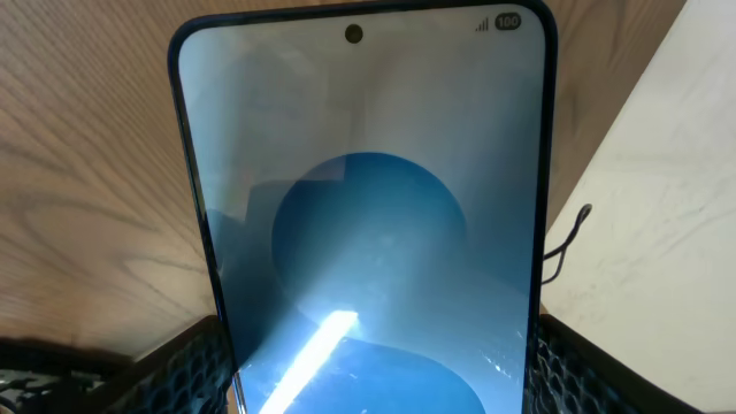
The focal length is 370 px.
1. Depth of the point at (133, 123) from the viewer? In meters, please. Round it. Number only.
0.24
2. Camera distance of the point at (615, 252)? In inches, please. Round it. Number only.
24
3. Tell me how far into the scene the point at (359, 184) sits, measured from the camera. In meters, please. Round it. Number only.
0.08
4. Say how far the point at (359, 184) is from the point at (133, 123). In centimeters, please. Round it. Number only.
23
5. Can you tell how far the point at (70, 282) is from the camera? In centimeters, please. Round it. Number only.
34
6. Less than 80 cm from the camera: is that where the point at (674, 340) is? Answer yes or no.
yes
